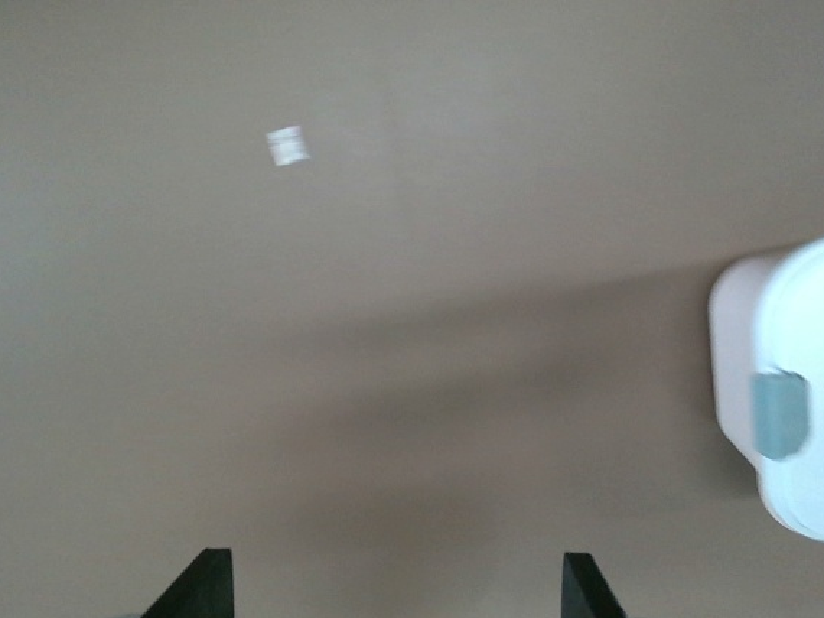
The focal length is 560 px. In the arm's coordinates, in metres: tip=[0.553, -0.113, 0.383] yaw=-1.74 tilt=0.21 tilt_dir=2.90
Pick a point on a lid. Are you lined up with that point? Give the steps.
Lid: pixel (823, 321)
Going straight down, the gripper lands at: (428, 300)
Error right in the image ≈ 0.279 m
Error up in the image ≈ 0.010 m (measured in the arm's xy plane; from this camera angle, the point appears below the landing spot)
Image right, in the arm's axes = (cos(yaw), sin(yaw)) = (cos(-1.74), sin(-1.74)) = (-0.168, -0.986)
Image up, in the arm's axes = (-sin(yaw), cos(yaw)) = (0.986, -0.168)
Move = error right × image right + error up × image up = 0.279 × (-0.168, -0.986) + 0.010 × (0.986, -0.168) = (-0.037, -0.277) m
Goal = tip + move = (0.553, -0.113) + (-0.037, -0.277) = (0.516, -0.390) m
Distance to move = √((-0.037)² + (-0.277)²) = 0.279 m
Lined up (within 0.02 m)? 0.279 ≥ 0.02, so no
